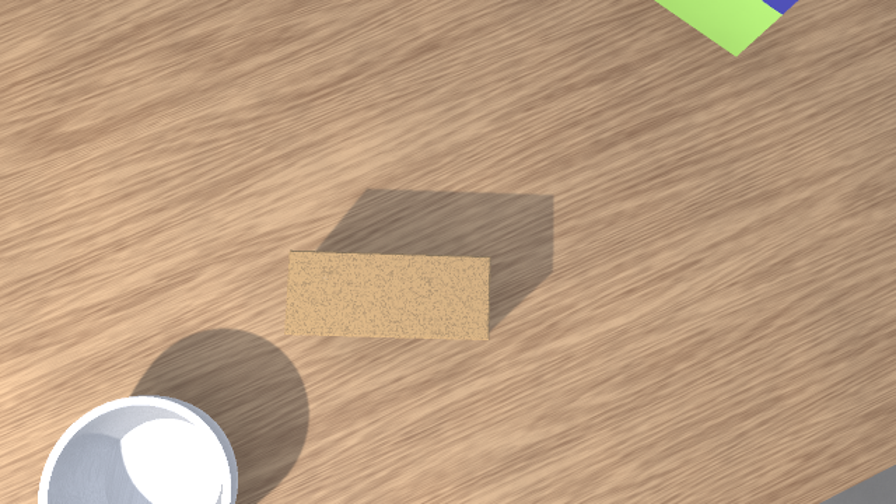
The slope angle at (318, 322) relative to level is 0°.
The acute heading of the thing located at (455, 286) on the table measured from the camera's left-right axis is 2°.
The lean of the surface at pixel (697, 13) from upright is 0°.
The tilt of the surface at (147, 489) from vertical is 90°.
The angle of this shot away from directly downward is 8°.
